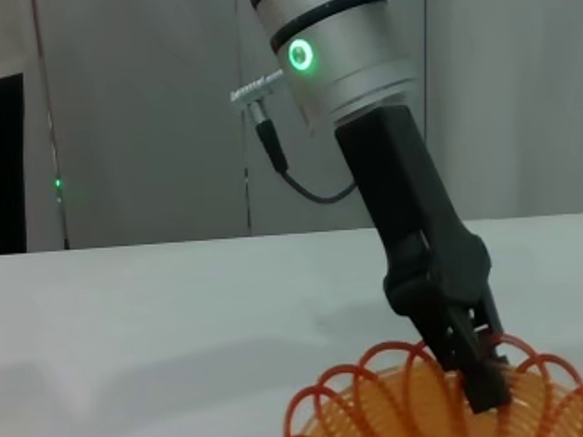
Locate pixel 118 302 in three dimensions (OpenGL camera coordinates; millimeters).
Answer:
(-113, -55, -723)

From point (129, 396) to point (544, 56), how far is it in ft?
2.824

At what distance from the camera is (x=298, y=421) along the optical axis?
569 millimetres

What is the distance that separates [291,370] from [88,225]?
1.194 metres

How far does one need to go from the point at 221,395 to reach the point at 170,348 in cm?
6.8

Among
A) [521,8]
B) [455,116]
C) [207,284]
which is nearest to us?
[207,284]

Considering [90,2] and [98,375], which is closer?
[98,375]

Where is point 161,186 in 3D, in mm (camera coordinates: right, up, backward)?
(-207, 51, -1755)

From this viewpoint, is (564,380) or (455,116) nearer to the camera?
(564,380)

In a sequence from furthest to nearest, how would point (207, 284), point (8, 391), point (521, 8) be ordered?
point (521, 8), point (207, 284), point (8, 391)

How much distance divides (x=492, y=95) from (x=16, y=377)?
1000 mm

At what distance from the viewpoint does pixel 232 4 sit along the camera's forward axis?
1.652m

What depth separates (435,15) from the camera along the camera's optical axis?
1.691 m

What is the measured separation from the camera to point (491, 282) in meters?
0.754

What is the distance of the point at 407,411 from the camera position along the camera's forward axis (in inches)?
19.02

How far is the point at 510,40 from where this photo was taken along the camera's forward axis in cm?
140.4

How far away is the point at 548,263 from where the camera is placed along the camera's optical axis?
2.581ft

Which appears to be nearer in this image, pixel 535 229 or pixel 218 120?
pixel 535 229

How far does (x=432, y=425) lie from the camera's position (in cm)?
48.1

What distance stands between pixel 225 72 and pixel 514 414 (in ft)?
4.200

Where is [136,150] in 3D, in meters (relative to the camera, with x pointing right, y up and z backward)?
(-0.242, 0.106, -1.731)

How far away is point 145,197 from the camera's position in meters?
1.759

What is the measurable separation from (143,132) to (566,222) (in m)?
0.974
